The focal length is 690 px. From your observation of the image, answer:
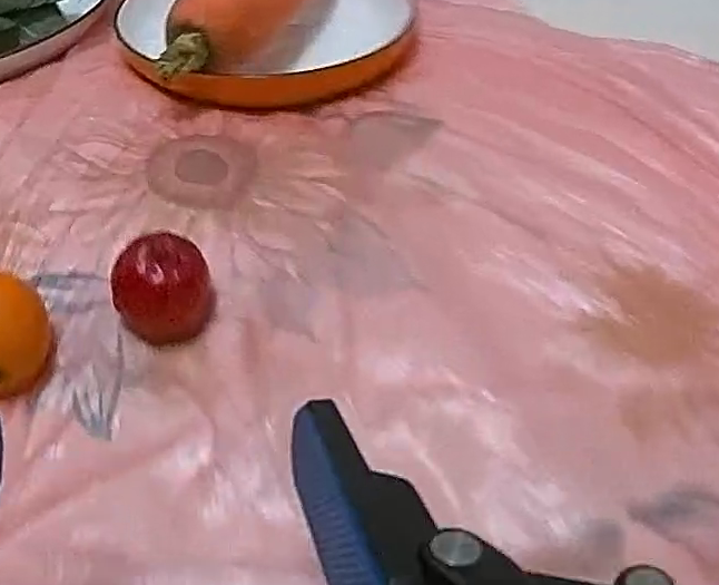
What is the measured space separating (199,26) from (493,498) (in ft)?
0.795

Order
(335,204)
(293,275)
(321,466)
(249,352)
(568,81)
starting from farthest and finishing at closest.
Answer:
(568,81) → (335,204) → (293,275) → (249,352) → (321,466)

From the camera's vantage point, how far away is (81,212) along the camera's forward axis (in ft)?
0.858

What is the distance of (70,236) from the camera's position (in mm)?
252

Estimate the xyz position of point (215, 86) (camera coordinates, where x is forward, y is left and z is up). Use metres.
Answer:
(0.311, 0.066, 0.098)

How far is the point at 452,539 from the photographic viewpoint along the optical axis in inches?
3.38

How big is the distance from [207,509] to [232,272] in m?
0.092

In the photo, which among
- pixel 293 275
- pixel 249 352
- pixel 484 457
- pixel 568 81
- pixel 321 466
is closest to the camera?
pixel 321 466

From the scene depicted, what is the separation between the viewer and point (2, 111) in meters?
0.302

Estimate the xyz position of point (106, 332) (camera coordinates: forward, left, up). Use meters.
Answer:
(0.227, 0.087, -0.015)

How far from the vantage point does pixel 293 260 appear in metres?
0.251

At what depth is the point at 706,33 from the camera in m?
0.399

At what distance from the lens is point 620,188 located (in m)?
0.285

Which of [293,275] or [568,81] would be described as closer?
[293,275]

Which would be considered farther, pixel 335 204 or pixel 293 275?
pixel 335 204

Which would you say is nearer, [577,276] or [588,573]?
[588,573]

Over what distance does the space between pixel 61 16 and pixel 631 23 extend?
361 millimetres

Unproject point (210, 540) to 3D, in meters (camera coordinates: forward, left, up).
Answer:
(0.179, 0.038, -0.069)

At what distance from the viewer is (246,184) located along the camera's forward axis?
0.918 ft

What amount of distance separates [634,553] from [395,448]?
0.272 feet

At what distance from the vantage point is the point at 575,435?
20.9 centimetres

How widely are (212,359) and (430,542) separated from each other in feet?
0.488

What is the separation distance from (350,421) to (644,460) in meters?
0.099
